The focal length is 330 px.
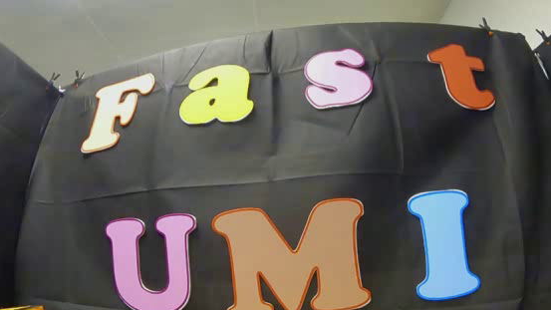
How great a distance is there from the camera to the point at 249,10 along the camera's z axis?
7.162 ft

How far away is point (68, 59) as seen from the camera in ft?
7.302

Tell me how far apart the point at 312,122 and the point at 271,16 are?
173.1 centimetres

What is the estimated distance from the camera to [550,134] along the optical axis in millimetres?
755

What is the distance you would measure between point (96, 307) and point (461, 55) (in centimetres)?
149.3

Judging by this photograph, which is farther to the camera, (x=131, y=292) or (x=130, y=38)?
(x=130, y=38)

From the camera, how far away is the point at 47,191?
3.367 feet

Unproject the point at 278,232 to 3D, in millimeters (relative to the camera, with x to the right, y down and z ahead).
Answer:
(7, 213, 779)

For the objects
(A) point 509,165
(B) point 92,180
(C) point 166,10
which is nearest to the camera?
(A) point 509,165

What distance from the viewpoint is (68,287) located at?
83.0 centimetres

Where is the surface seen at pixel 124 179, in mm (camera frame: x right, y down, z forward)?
(-473, 61, 956)

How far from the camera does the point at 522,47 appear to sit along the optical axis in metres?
0.911

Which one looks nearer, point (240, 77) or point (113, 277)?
point (113, 277)

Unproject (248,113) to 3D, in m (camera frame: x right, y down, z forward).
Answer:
(-0.079, -0.145, 0.975)

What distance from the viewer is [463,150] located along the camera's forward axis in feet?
2.645

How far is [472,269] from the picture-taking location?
649mm

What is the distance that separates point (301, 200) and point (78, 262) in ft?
2.426

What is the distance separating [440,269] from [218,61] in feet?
3.334

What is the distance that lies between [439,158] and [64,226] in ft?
3.914

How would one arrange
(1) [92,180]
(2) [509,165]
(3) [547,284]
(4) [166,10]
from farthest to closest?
(4) [166,10]
(1) [92,180]
(2) [509,165]
(3) [547,284]

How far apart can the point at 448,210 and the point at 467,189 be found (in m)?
0.091

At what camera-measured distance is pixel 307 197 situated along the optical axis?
809 mm
